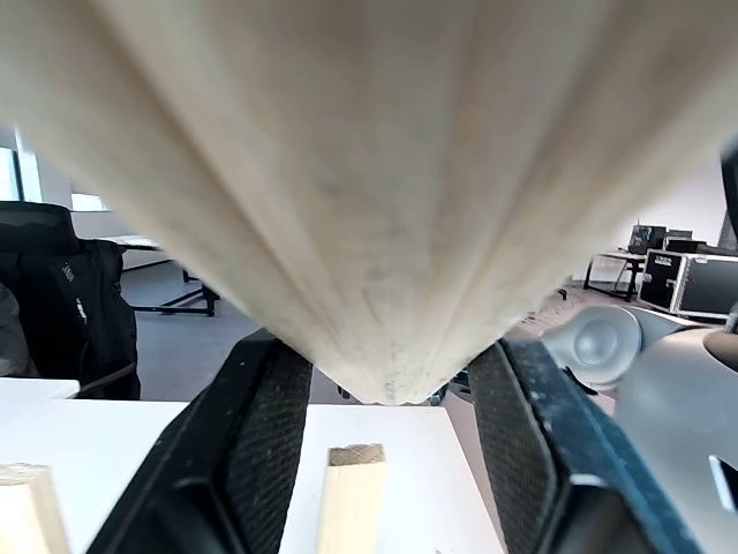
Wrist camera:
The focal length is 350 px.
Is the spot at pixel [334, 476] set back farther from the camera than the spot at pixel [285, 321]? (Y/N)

Y

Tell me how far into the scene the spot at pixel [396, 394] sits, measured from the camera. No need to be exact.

It's roughly 9 cm from the lens.

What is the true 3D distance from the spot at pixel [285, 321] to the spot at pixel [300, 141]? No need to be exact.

3 cm or so.

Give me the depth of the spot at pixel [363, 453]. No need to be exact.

Estimated at 22 cm.

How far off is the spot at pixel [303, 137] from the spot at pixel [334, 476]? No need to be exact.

Around 21 cm.

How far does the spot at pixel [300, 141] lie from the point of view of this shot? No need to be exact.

Depth: 3 cm.

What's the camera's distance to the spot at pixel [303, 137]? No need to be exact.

I'd estimate 3 cm.

